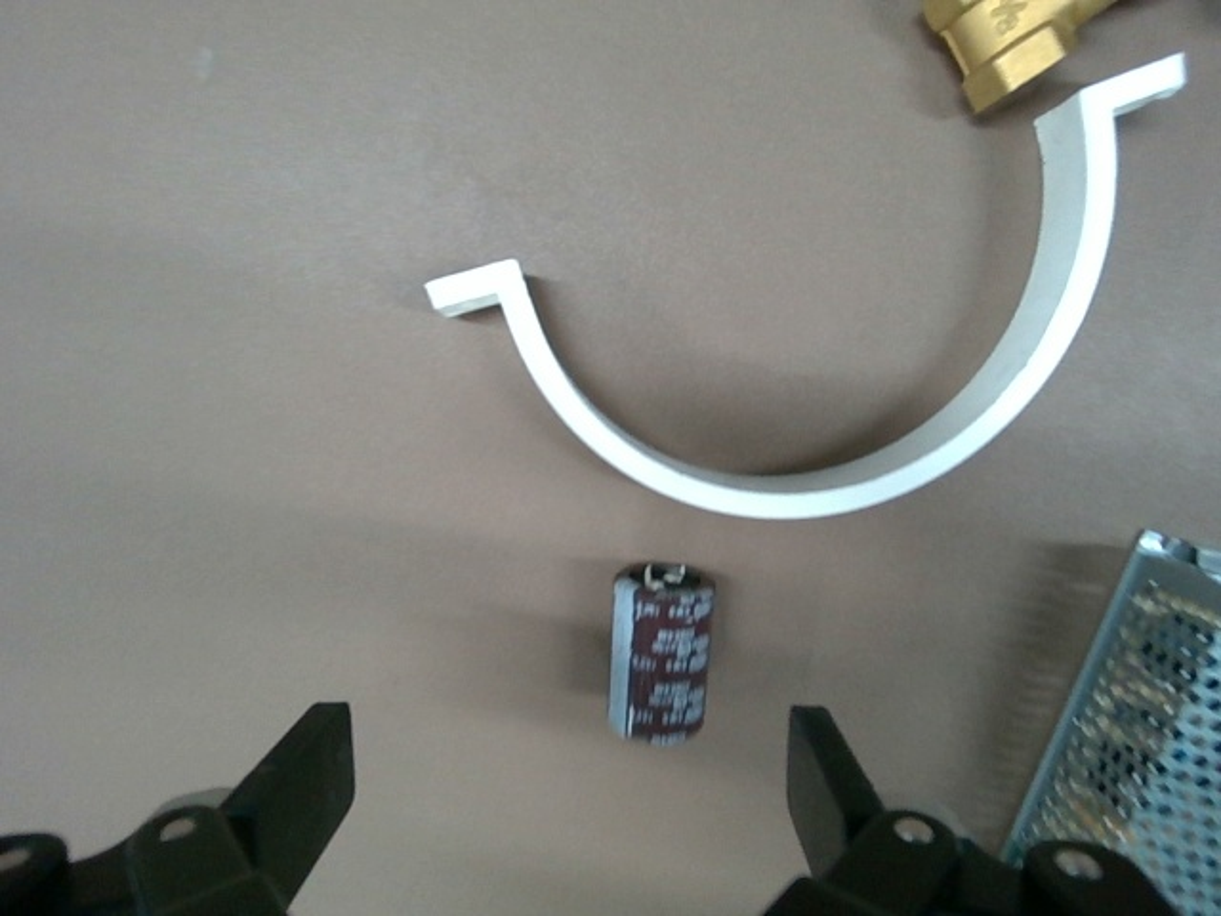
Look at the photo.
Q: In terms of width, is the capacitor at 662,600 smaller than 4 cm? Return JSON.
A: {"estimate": true}
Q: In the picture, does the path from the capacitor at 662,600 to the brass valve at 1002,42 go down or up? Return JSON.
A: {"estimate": "up"}
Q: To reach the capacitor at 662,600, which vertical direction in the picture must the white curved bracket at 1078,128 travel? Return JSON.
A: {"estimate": "down"}
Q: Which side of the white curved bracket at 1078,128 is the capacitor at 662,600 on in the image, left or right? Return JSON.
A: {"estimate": "left"}
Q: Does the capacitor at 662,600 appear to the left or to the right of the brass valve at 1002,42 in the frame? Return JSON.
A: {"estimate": "left"}
